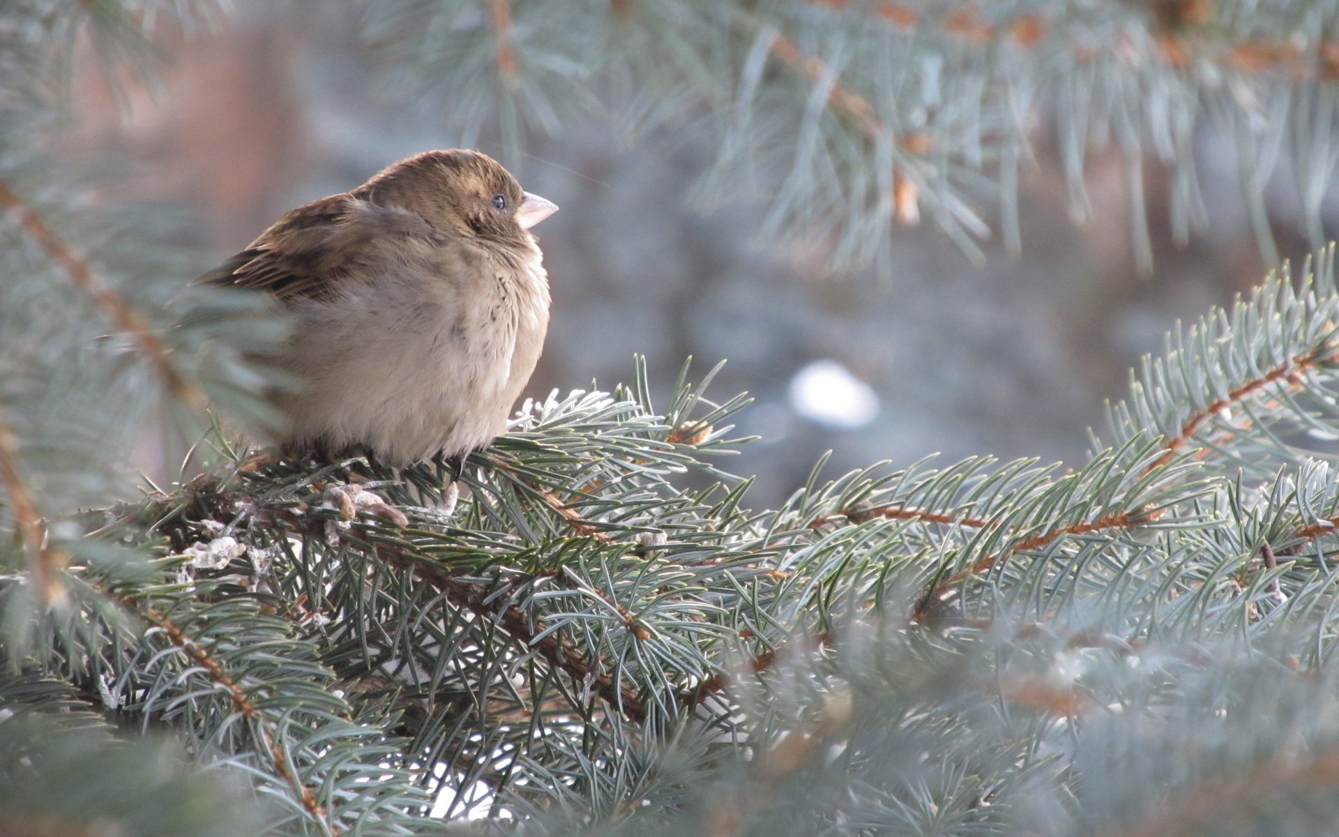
Input: How far should the jaws open to grab the sparrow (m)?
Output: 0.083
Input: Do you know how wide the brown twig seen at (519,630) is (m)?
Output: 0.005
Input: The sparrow and the brown twig seen at (519,630): which is further from the camera?
Output: sparrow
